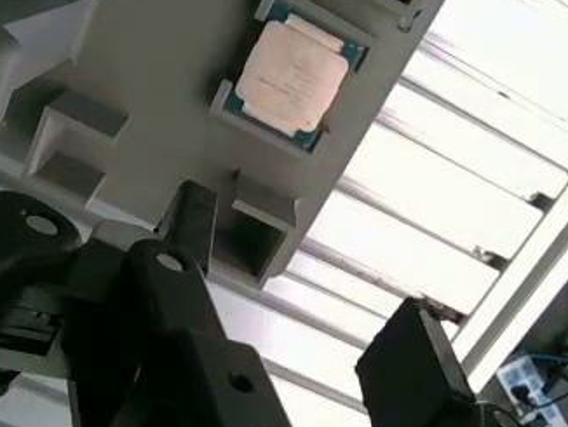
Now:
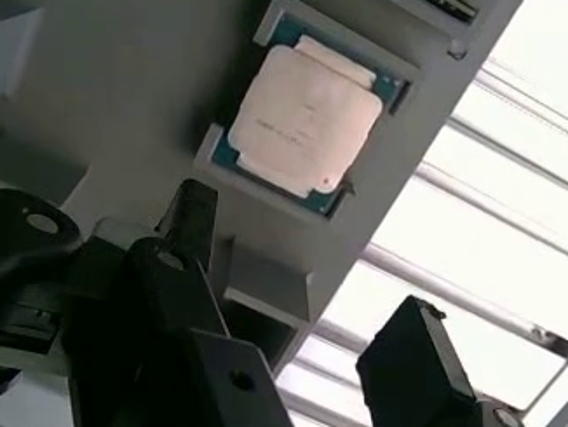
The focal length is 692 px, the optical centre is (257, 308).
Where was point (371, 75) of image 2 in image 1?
[341, 43]
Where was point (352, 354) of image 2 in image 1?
[331, 268]
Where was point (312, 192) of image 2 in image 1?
[298, 132]
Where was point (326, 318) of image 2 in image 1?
[311, 236]
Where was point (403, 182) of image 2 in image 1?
[367, 126]
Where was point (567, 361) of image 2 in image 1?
[500, 273]
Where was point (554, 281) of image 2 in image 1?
[487, 207]
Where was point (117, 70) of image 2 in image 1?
[153, 40]
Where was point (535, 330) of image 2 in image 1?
[476, 250]
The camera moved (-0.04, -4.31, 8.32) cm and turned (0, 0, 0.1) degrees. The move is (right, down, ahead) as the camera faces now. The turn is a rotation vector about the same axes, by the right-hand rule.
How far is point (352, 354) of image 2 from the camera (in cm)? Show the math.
Same point in image 1: (331, 268)
Lens distortion: small
Corrected for the turn = (331, 268) rotated by (0, 0, -0.1) degrees = (331, 268)
Shift in y = 268 - 354 = -86 px
Pixels from centre = 268 - 308 = -40 px
Depth = (focal length * move down - pixels from centre * move ahead) / shift = (692 * (-4.31) - (-40) * 8.32) / (-86) = (-2982.52 - (-332.8)) / (-86) = -2649.72 / (-86) = 30.8 cm
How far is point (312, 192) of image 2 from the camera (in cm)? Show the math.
Same point in image 1: (298, 132)
Lens distortion: small
Corrected for the turn = (298, 132) rotated by (0, 0, -0.1) degrees = (298, 132)
Shift in y = 132 - 192 = -60 px
Pixels from centre = 132 - 308 = -176 px
Depth = (focal length * move down - pixels from centre * move ahead) / shift = (692 * (-4.31) - (-176) * 8.32) / (-60) = (-2982.52 - (-1464.32)) / (-60) = -1518.2 / (-60) = 25.3 cm
